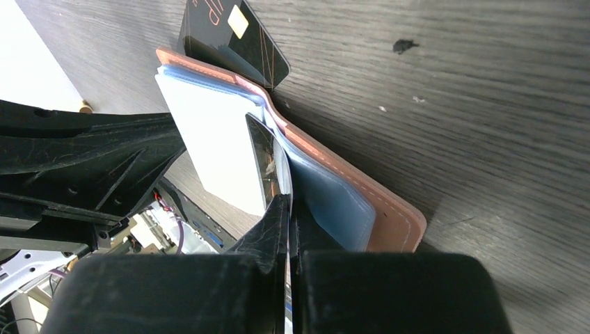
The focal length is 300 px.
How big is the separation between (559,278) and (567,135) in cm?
4.6

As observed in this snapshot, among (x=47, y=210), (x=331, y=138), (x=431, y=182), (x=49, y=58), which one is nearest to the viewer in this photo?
(x=431, y=182)

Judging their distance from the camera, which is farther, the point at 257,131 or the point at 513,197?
the point at 257,131

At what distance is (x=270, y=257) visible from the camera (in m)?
0.074

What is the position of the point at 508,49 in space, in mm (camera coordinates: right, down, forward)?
(43, -24, 60)

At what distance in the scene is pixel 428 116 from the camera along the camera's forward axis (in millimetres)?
82

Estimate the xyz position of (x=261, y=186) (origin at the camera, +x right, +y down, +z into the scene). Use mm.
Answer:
(-19, 10, 168)

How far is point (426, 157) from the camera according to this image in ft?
0.297

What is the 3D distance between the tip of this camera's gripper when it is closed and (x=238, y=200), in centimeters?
6.0

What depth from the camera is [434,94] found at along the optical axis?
0.077 meters

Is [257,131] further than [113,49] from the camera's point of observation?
No

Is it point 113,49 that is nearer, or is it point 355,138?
point 355,138

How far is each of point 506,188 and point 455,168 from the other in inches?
0.52

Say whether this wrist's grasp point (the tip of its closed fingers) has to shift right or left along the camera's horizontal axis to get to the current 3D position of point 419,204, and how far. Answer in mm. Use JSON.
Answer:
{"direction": "right", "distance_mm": 46}

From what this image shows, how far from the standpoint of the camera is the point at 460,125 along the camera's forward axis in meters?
0.077

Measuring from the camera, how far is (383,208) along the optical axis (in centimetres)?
10.5

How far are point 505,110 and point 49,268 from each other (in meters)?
0.522

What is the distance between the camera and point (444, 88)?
0.075 meters

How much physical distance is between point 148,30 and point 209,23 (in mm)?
75

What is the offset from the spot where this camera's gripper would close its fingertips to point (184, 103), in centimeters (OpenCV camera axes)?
(-5.7, -5.2, 1.1)

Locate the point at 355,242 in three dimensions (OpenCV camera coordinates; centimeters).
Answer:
(2.2, 2.8, 11.2)

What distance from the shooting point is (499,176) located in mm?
77

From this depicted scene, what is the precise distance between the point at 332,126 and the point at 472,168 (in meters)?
0.049

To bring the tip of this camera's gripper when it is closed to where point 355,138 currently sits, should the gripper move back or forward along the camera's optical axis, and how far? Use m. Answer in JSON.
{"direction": "back", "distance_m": 0.042}

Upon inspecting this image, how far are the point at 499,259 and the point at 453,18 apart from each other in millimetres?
73

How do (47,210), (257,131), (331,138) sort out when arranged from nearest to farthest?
(331,138), (257,131), (47,210)

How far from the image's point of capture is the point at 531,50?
0.058 meters
